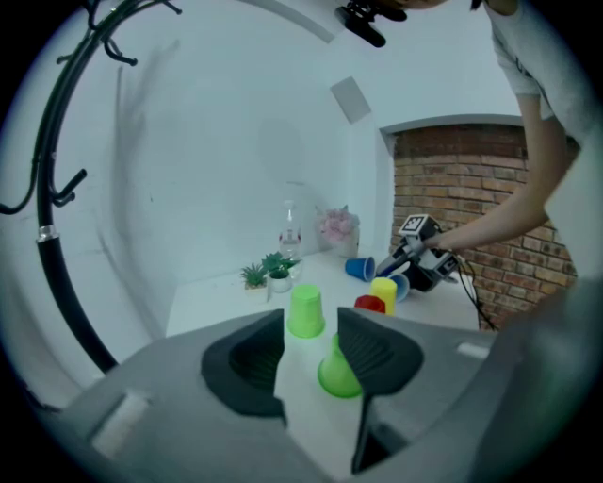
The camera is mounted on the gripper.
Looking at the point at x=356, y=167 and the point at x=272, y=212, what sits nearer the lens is the point at x=272, y=212.
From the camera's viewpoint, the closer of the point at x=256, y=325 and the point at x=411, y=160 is the point at x=256, y=325.
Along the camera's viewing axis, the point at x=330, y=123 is 58.3 centimetres out.
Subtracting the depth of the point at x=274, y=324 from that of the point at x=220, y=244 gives 31.8 centimetres.
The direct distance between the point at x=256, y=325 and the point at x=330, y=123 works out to 81.9 centimetres.
